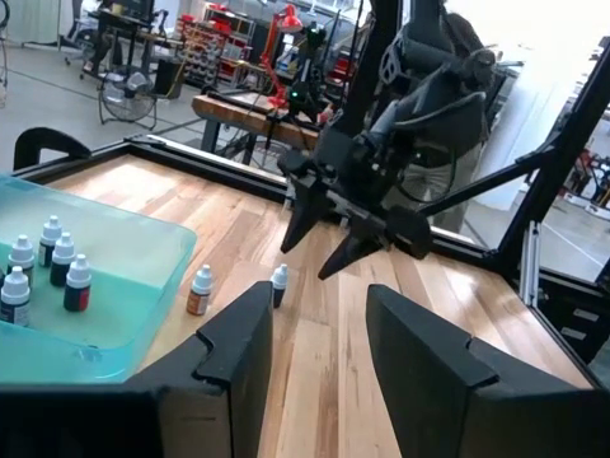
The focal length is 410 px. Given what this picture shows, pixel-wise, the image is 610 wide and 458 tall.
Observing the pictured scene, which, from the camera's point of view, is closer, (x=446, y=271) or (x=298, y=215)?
(x=298, y=215)

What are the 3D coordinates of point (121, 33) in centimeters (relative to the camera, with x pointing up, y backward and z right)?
(196.3, -406.9, -185.2)

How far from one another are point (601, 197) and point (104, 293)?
15.277 ft

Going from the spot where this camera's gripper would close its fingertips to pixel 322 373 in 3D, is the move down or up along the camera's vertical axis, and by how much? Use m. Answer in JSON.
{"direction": "down", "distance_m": 0.106}

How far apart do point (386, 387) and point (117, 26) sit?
15.834ft

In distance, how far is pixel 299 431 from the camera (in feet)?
0.967

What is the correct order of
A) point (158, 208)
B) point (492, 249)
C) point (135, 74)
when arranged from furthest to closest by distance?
point (135, 74) → point (492, 249) → point (158, 208)

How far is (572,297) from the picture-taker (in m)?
0.792

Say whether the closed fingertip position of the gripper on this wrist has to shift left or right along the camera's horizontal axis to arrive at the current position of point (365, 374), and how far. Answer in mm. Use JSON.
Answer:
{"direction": "right", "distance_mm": 49}

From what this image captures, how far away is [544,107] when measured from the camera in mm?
3614

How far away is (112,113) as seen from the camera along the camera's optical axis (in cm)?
385.6

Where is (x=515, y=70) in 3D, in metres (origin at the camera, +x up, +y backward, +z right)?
(1.386, -3.665, 1.838)

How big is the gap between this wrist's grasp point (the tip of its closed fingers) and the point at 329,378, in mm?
270

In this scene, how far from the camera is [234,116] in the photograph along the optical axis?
1.720 metres

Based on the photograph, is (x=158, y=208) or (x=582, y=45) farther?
(x=582, y=45)

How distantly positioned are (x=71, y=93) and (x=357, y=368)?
4.977 m

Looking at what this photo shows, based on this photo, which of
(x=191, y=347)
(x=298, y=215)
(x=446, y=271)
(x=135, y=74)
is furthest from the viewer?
(x=135, y=74)

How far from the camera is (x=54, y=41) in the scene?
4532 mm

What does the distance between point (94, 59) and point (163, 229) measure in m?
4.753

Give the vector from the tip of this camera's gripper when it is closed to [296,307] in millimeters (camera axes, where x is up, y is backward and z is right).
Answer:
(-65, -337, -16)

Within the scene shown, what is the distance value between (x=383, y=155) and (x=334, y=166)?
49 millimetres

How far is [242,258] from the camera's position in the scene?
0.512 meters

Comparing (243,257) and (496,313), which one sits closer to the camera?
(243,257)

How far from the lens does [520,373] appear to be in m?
0.063

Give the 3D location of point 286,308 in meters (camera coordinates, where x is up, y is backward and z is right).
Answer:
(-0.085, -0.437, -0.020)

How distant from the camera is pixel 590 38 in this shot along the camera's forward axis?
11.090 feet

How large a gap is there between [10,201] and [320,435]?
0.343 metres
